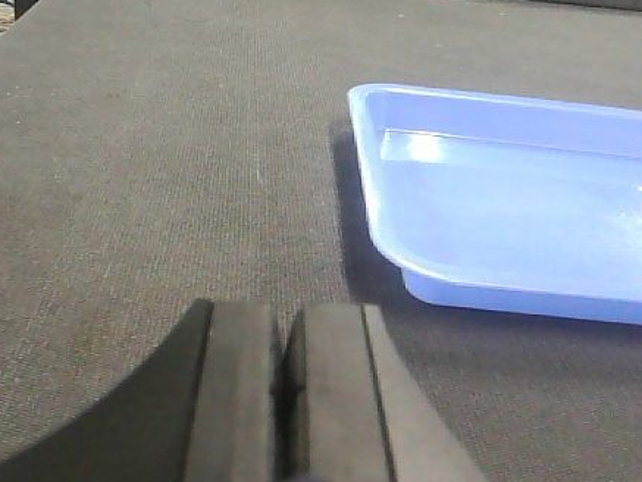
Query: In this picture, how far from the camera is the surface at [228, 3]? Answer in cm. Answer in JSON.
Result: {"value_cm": 81.3}
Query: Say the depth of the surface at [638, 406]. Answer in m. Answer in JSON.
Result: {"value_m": 0.317}
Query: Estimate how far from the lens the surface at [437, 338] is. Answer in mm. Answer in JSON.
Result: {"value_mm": 335}
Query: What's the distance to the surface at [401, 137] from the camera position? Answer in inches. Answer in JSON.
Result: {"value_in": 20.7}
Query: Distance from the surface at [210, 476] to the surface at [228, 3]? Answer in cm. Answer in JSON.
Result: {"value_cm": 80.3}
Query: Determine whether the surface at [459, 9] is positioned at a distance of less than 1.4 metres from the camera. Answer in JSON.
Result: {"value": true}
